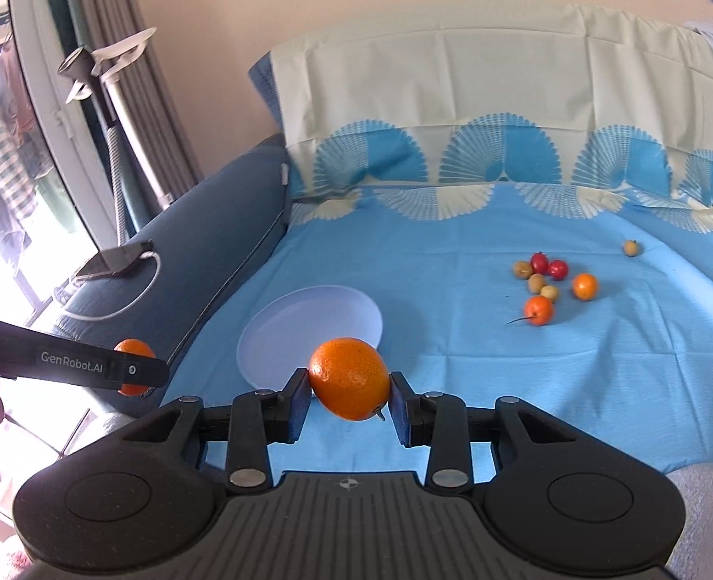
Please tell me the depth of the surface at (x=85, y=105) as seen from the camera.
27 in.
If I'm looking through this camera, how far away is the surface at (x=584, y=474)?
2 in.
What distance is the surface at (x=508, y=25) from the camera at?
I'd estimate 20 in.
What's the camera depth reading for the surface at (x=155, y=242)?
Looks like 19 in.
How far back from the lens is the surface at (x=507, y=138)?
25 in or so.
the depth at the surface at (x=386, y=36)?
Its depth is about 23 in.
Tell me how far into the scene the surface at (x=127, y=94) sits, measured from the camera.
Depth: 28 in.
